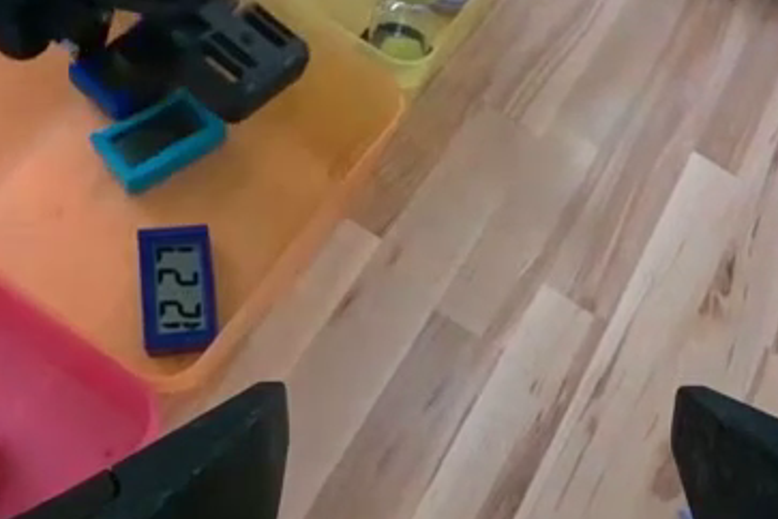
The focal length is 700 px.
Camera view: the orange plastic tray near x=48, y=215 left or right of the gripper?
Left for the orange plastic tray near x=48, y=215.
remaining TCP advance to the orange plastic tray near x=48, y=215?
Roughly 25.0 centimeters.
